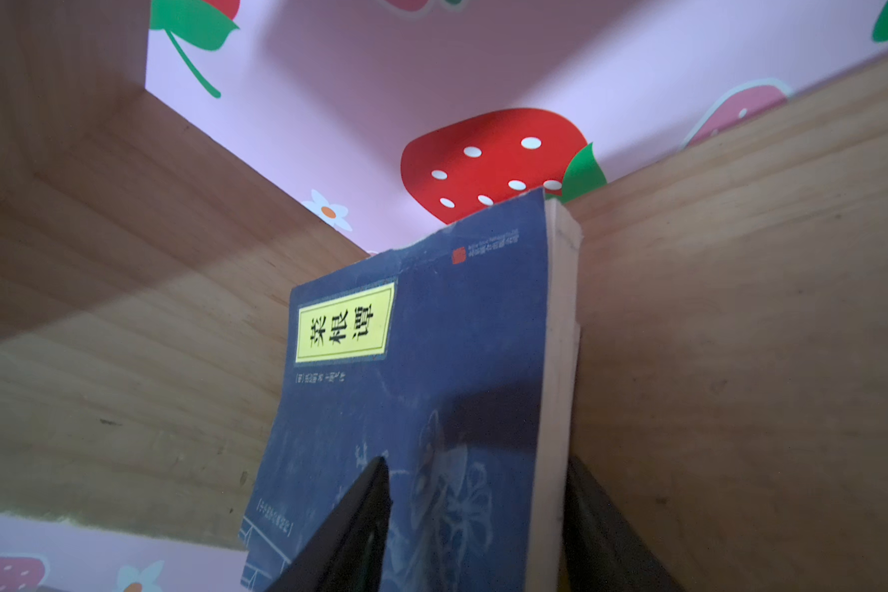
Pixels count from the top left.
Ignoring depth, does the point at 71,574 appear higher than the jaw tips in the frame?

No.

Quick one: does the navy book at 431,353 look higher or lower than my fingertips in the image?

Higher.

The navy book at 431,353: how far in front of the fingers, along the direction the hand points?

3.6 centimeters.

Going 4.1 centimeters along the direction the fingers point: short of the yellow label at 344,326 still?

Yes.

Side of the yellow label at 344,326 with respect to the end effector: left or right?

Left.

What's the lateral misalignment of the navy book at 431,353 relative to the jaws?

Left 1.6 centimeters.

